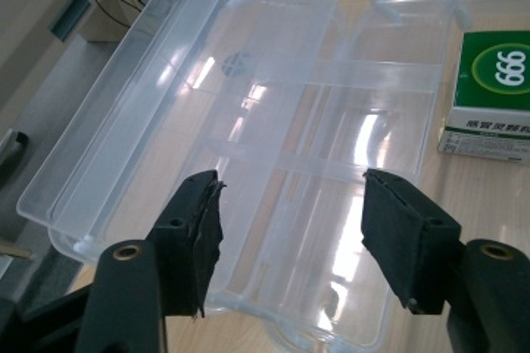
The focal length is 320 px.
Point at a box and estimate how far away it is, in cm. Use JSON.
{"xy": [505, 119], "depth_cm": 25.3}
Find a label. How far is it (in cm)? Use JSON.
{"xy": [510, 78], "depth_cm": 25.5}
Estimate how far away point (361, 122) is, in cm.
37.1
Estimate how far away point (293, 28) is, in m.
0.48
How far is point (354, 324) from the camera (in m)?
0.29
